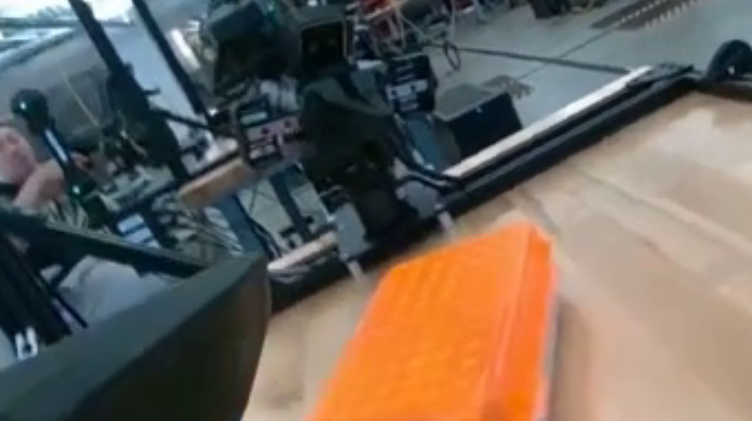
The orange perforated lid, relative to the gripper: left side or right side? Left
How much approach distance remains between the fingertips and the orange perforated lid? Roughly 201 mm
